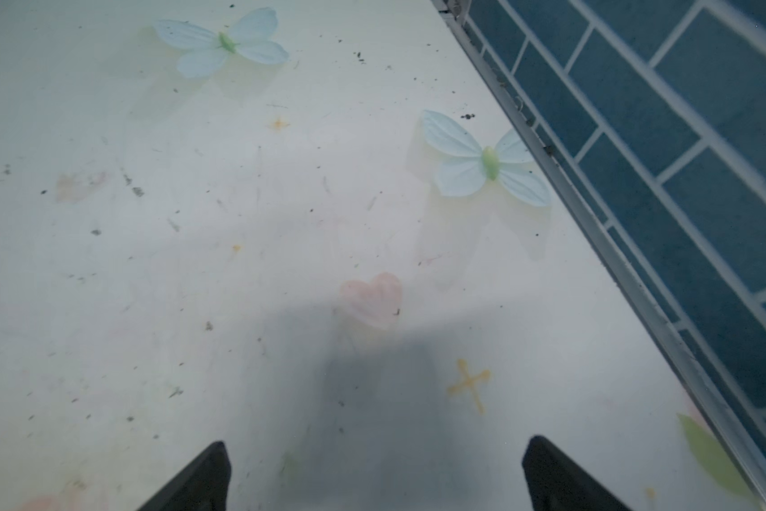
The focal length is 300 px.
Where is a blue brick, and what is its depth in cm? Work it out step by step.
Location: (649, 126)
Opposite edges: (579, 55), (677, 157)
Span in the image = √((677 - 579)² + (157 - 55)²) = 141 px
Physical span ≈ 12.3 cm
Depth = focal length · physical span / span in the image = 300 · 12.3 / 141 = 26.2 cm
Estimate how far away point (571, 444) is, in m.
0.15
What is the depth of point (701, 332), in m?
0.22
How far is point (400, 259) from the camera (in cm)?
19.0
